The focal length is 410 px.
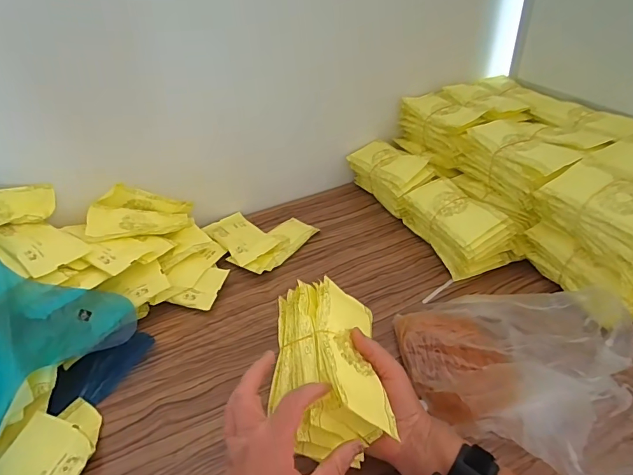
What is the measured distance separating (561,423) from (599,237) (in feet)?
0.877

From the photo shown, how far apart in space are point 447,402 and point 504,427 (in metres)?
0.078

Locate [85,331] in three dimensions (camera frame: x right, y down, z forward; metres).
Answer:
(-0.312, 0.127, 0.556)

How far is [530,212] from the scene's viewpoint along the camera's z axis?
63.7 centimetres

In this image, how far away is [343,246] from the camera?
752 mm

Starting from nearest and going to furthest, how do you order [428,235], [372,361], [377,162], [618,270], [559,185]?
[372,361] → [618,270] → [559,185] → [428,235] → [377,162]

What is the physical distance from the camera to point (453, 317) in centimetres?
55.4

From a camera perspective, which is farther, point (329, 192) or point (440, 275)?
point (329, 192)

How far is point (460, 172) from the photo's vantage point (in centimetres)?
76.0

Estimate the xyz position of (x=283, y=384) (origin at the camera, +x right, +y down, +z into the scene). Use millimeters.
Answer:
(-33, 148, 414)

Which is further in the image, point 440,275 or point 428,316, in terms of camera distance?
point 440,275

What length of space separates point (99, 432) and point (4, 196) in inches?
15.47

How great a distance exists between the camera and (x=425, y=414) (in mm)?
417

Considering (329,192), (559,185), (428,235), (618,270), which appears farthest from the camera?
(329,192)

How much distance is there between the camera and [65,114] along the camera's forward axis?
0.998 meters

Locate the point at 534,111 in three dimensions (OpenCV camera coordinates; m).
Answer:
(0.419, -0.243, 0.789)

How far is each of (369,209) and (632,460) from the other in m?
0.555

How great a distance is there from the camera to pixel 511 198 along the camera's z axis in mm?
659

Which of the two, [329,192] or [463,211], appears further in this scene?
[329,192]

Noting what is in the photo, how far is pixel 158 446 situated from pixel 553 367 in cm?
47.3

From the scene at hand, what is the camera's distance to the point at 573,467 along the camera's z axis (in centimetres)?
37.5

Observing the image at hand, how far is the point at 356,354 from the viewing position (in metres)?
0.439

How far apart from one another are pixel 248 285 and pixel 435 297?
1.004ft
